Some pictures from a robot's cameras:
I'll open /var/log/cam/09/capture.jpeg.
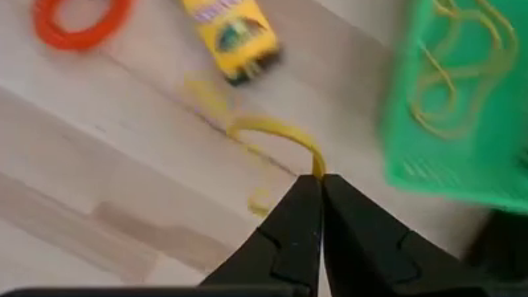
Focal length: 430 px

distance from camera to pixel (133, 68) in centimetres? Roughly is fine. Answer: 25 cm
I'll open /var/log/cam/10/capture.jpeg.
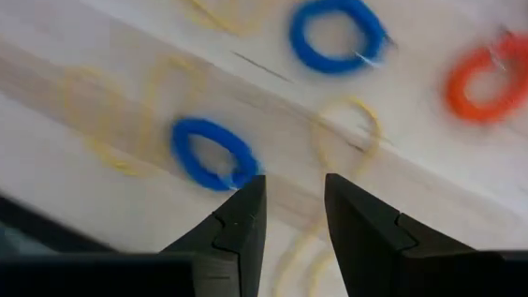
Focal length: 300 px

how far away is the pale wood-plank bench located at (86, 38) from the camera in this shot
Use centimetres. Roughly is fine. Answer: 20 cm
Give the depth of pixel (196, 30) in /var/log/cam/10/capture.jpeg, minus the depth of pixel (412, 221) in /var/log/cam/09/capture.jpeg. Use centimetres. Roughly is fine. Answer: -9 cm
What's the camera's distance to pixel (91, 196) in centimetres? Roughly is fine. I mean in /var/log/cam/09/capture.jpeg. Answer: 26 cm
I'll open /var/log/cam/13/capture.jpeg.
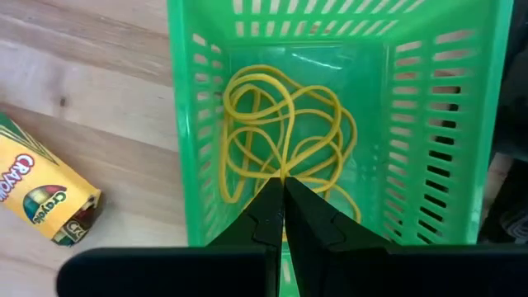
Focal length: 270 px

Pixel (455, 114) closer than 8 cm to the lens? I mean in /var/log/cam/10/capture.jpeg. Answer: no
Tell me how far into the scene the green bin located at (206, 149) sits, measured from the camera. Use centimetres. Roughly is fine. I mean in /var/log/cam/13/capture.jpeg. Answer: 11 cm
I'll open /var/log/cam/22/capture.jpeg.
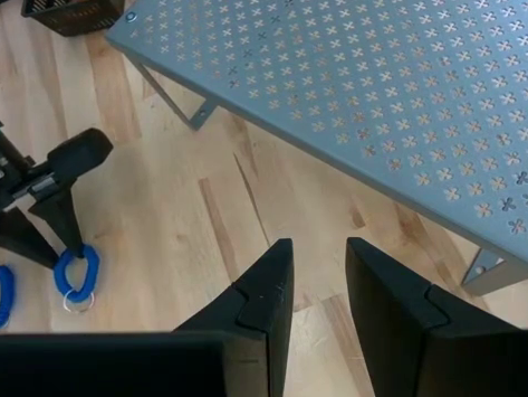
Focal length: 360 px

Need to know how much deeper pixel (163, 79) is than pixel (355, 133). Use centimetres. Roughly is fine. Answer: 23 cm
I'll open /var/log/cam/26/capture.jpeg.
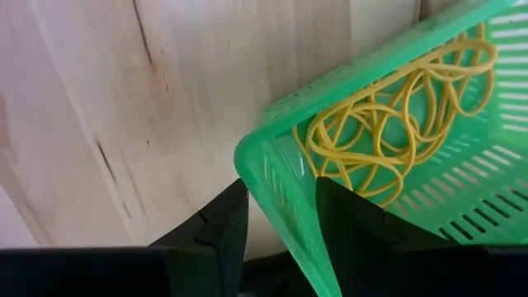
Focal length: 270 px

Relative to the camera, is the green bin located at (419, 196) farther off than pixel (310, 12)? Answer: yes
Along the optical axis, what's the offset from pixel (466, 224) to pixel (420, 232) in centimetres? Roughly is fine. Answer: -8 cm
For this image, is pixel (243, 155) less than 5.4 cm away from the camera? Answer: no
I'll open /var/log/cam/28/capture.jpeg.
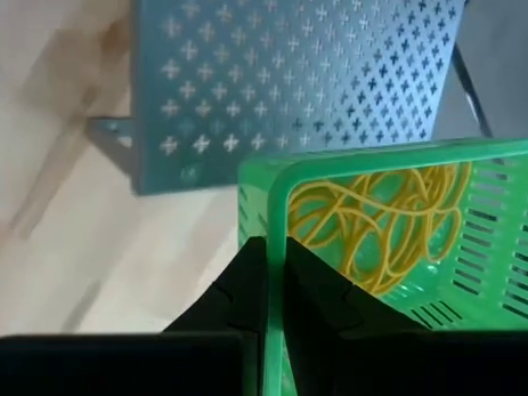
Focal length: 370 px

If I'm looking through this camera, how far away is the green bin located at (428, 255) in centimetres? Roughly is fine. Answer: 20 cm
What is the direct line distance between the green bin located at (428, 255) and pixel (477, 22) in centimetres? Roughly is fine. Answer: 244 cm
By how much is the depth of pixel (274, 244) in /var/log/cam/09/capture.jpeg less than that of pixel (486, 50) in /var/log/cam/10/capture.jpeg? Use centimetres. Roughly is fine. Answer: 10 cm
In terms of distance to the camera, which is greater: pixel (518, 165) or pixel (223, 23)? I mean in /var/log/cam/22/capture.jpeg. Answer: pixel (223, 23)
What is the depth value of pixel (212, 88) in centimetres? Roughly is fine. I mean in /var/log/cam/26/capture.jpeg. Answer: 14 cm
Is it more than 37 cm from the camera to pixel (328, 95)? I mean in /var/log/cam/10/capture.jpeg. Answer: no
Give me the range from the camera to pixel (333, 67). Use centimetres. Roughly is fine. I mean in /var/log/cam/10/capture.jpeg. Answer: 18 cm
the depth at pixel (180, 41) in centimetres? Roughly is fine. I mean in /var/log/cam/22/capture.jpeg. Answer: 26 cm
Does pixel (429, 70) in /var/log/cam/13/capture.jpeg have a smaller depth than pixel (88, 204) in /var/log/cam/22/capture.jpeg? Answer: yes
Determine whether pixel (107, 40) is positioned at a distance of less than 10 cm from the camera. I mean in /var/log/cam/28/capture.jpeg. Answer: no
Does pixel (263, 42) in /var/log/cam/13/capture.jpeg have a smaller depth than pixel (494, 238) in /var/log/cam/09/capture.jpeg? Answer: yes
